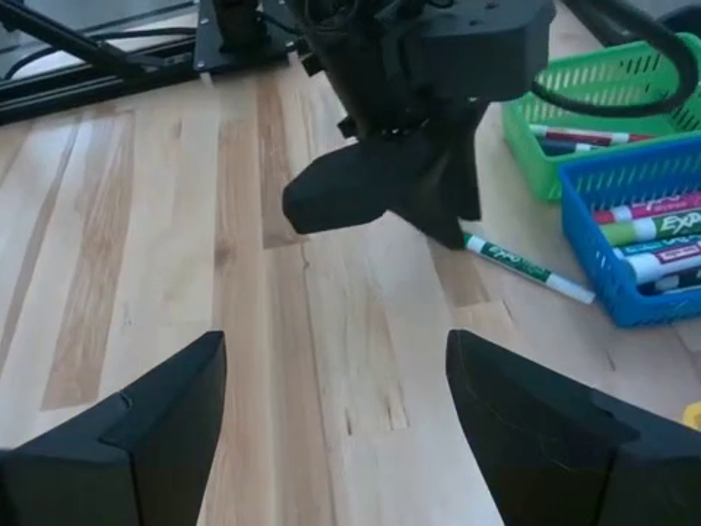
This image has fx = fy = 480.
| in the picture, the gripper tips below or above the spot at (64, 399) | above |
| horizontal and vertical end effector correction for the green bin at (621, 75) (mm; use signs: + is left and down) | [-262, -67] |
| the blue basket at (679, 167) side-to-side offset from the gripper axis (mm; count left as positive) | -252 |
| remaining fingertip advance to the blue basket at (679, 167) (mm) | 226 |
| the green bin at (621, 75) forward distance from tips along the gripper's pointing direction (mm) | 325 |
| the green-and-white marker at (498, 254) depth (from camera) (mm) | 346 |
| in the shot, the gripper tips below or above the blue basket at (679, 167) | below |
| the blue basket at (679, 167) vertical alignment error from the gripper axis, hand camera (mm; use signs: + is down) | -6 |
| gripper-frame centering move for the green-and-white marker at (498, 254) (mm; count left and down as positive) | [-140, 58] |
